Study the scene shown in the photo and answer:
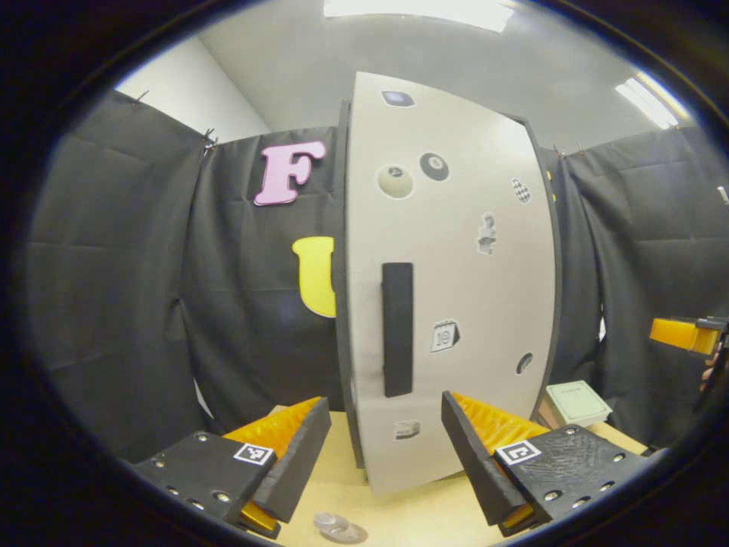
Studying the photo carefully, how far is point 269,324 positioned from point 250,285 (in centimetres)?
18.7

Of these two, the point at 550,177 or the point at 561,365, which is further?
the point at 550,177

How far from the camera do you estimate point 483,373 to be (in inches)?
15.00

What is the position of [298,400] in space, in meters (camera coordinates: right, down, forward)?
(-0.292, 0.602, 0.867)

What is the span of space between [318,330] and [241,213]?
2.107 feet

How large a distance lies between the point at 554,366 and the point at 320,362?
1012 mm

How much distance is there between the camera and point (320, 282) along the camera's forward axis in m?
0.87

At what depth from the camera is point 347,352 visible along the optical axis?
1.219 ft

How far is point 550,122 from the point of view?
1.22 metres

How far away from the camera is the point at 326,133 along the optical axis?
0.98 m

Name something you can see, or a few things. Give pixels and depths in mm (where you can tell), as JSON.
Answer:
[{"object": "cabinet door", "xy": [446, 280], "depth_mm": 367}, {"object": "door handle", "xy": [396, 329], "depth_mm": 351}, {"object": "table", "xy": [398, 512]}, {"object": "stacked books", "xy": [576, 403]}]

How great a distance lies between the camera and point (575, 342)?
0.73 m

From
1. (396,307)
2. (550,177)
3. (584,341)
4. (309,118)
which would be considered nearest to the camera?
(396,307)

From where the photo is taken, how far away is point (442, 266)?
1.199 ft

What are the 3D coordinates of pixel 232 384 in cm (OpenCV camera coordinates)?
(-58.2, 53.6, 83.6)

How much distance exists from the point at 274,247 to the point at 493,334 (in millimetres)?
820

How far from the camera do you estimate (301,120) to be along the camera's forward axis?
2.04 m

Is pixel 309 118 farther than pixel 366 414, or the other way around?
pixel 309 118
